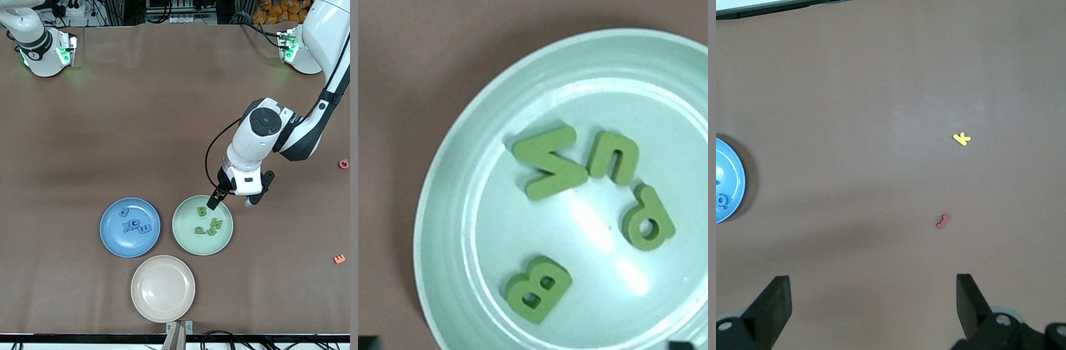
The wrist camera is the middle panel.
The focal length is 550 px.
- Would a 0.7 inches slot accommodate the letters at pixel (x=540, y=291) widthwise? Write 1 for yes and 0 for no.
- 0
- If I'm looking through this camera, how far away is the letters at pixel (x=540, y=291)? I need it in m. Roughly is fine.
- 0.27 meters
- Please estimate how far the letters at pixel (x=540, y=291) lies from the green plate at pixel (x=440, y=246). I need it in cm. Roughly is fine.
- 6 centimeters
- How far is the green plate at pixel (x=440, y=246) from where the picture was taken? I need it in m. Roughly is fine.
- 0.25 meters
